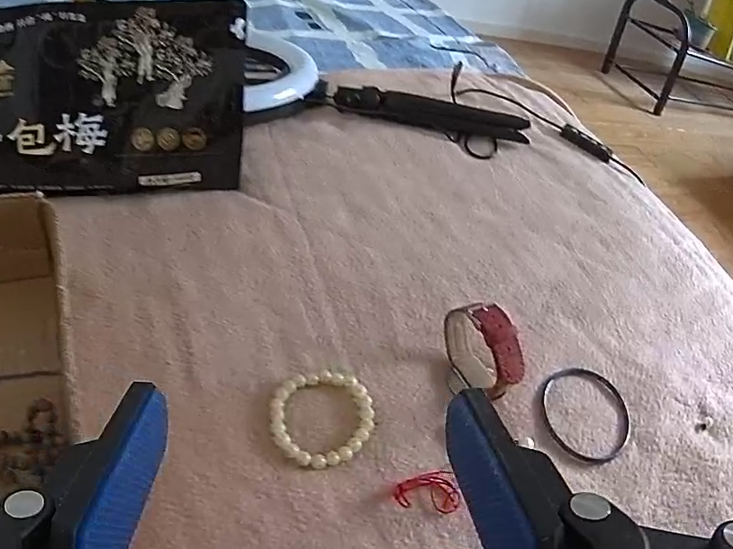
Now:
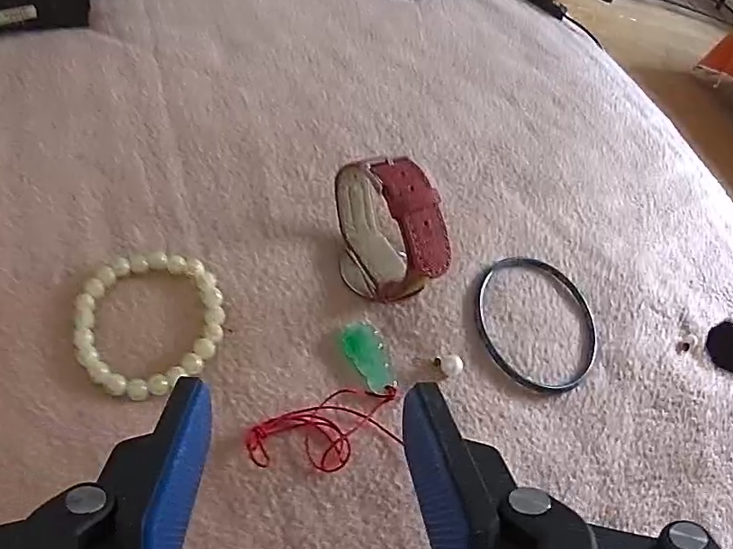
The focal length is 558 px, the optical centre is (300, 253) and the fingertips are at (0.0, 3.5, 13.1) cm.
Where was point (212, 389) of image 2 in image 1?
[366, 460]
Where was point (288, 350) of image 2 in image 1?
[416, 436]
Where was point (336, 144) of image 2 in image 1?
[439, 291]
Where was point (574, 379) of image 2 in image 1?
[613, 452]
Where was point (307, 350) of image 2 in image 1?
[429, 436]
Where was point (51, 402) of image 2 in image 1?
[258, 470]
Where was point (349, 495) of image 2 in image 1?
[460, 529]
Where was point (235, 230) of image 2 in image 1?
[374, 355]
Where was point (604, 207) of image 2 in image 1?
[639, 325]
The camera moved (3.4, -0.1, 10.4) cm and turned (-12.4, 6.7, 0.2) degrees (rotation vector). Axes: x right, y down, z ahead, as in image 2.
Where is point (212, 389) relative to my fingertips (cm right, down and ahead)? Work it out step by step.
Same point in image 1: (366, 460)
Lens distortion: too large to triangulate
Depth ≈ 19.4 cm
Right of the camera ≈ -3.2 cm
Down from the camera ≈ 4.9 cm
From the fingertips = (right, down, depth) − fingertips = (-3.2, 4.9, 19.4) − (0.0, 3.5, 13.1) = (-3.2, 1.4, 6.3) cm
Between the fingers? no
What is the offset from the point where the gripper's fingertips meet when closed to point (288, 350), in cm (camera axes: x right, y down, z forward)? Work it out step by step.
Same point in image 1: (416, 436)
Lens distortion: too large to triangulate
Depth ≈ 21.0 cm
Right of the camera = (x − centre x) × depth / focal length = (288 − 300) × 21.0 / 558 = -0.5 cm
Down from the camera = (y − centre y) × depth / focal length = (350 − 253) × 21.0 / 558 = 3.7 cm
From the fingertips = (right, down, depth) − fingertips = (-0.5, 3.7, 21.0) − (0.0, 3.5, 13.1) = (-0.5, 0.2, 7.9) cm
Between the fingers? no
